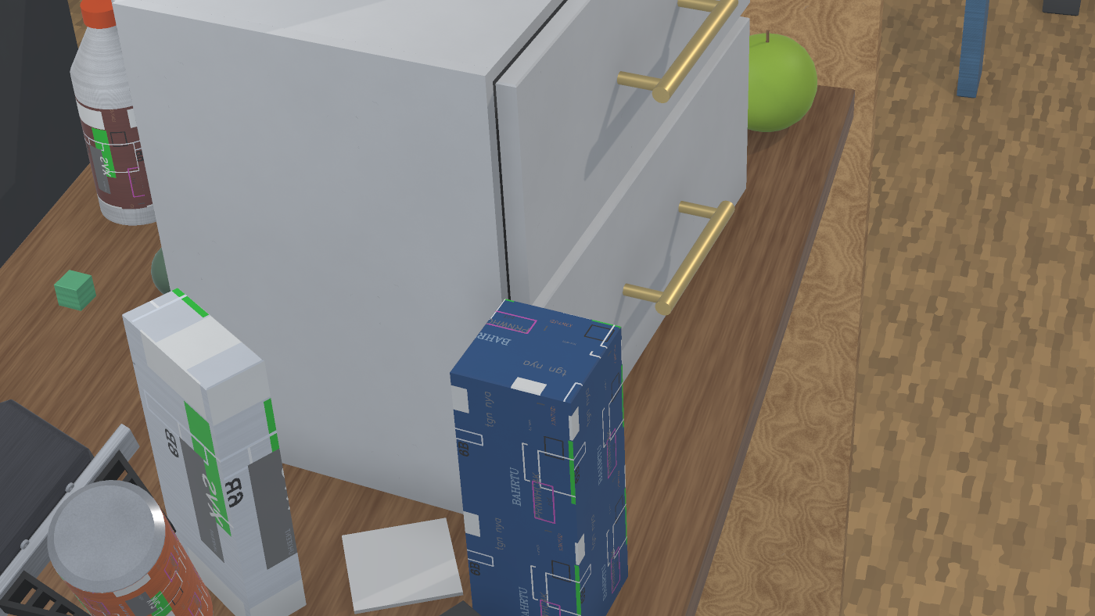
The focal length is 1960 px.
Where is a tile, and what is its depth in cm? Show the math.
Position in the image: (401, 565)
Edge pixels: (348, 574), (454, 556)
Size in the image = √((454 - 348)² + (574 - 556)²) = 108 px
Actual size ≈ 6.4 cm
Distance from the camera = focal length · actual size / size in the image = 1960 · 6.4 / 108 = 116.1 cm
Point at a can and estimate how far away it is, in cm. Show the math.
Position in the image: (123, 554)
Edge pixels: (73, 594), (175, 535)
Size in the image = √((175 - 73)² + (594 - 535)²) = 118 px
Actual size ≈ 5.1 cm
Distance from the camera = focal length · actual size / size in the image = 1960 · 5.1 / 118 = 84.7 cm
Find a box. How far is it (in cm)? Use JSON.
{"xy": [542, 463], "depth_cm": 103.9}
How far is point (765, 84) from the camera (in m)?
1.498
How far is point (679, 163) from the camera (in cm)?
130.4
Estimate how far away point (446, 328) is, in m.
1.127
